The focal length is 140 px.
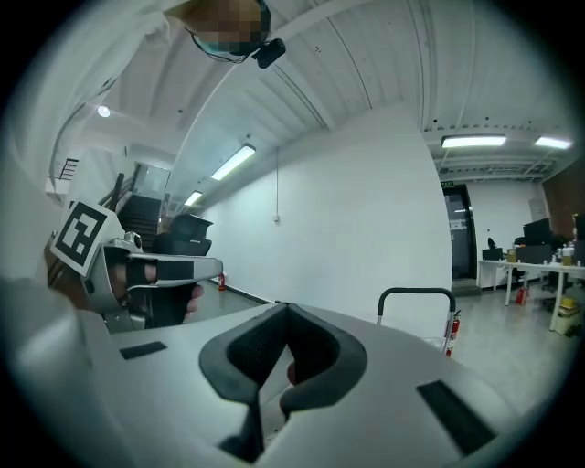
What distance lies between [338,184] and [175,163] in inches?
109.63

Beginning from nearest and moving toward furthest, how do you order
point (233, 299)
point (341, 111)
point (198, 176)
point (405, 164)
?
point (405, 164) → point (341, 111) → point (233, 299) → point (198, 176)

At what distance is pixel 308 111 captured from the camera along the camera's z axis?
1376 mm

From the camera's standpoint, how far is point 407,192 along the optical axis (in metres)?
1.010

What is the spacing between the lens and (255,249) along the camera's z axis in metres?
2.125

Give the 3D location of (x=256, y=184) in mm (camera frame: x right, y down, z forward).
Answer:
(-622, -867, 2248)

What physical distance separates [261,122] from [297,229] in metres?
1.522

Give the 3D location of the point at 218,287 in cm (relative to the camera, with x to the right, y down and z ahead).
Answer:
(-149.4, 106.8, 250.9)

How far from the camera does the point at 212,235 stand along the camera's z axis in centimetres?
310.6

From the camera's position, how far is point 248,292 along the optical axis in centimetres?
217.6

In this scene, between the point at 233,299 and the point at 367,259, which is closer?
the point at 367,259

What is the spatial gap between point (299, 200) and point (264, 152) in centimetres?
118.5

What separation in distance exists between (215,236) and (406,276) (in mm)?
3474

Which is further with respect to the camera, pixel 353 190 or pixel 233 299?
pixel 233 299

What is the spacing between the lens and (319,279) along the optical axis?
57.73 inches

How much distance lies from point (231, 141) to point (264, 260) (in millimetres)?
1893

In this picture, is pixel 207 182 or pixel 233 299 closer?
pixel 233 299

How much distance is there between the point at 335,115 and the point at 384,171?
3.307 feet

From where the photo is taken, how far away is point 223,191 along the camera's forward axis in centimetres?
293.0

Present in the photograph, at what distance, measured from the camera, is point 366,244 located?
121.0 cm

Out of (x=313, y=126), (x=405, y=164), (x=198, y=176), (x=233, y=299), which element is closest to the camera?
(x=405, y=164)

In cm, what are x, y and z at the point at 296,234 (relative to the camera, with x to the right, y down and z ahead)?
(4.8, -0.3, 169.3)

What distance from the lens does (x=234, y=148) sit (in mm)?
1925
